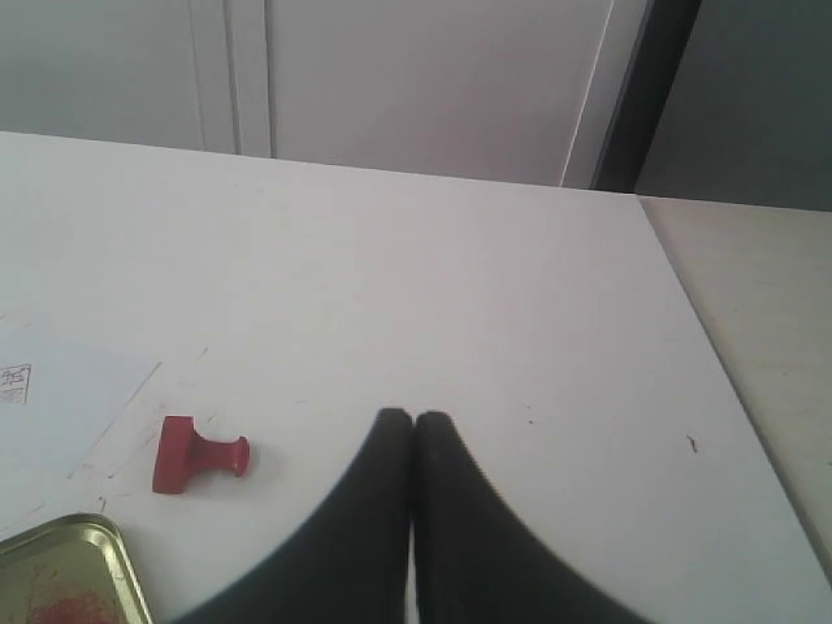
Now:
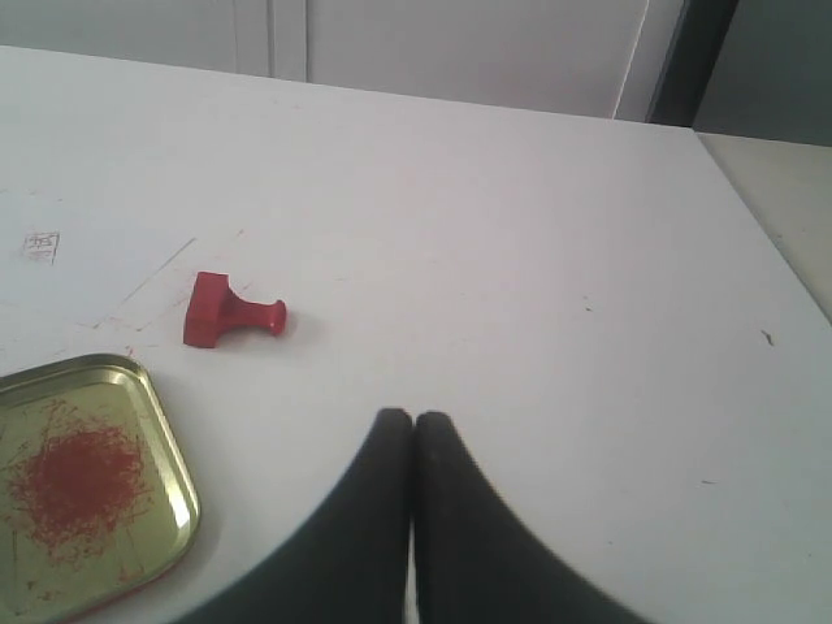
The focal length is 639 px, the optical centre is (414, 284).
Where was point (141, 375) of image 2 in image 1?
[115, 533]
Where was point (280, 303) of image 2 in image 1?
[242, 440]
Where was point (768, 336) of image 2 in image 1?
[693, 441]
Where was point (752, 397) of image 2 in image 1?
[674, 512]
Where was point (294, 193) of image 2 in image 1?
[256, 299]
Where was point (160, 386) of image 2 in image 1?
[132, 542]
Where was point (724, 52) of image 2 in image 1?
[670, 104]
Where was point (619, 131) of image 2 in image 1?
[567, 202]
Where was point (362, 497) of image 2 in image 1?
on the gripper
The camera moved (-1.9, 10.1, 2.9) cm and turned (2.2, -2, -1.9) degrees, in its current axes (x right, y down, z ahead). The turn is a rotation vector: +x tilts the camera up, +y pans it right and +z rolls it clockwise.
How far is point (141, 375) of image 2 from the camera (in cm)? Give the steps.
Same point in image 1: (115, 533)
Lens distortion: small
Corrected for the turn = (115, 533) rotated by (-2.2, 2, 1.9) degrees = (129, 548)
Shift in y = 548 - 375 = 173 px
Pixels from centre = 548 - 284 = 264 px
Depth = (focal length * move down - pixels from centre * move ahead) / shift = (639 * 10.1 - 264 * 2.9) / 173 = (6453.9 - 765.6) / 173 = 5688.3 / 173 = 32.9 cm
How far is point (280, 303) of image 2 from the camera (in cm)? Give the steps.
Same point in image 1: (242, 440)
Lens distortion: small
Corrected for the turn = (242, 440) rotated by (-2.2, 2, 1.9) degrees = (259, 459)
Shift in y = 459 - 303 = 156 px
Pixels from centre = 459 - 284 = 175 px
Depth = (focal length * move down - pixels from centre * move ahead) / shift = (639 * 10.1 - 175 * 2.9) / 156 = (6453.9 - 507.5) / 156 = 5946.4 / 156 = 38.1 cm
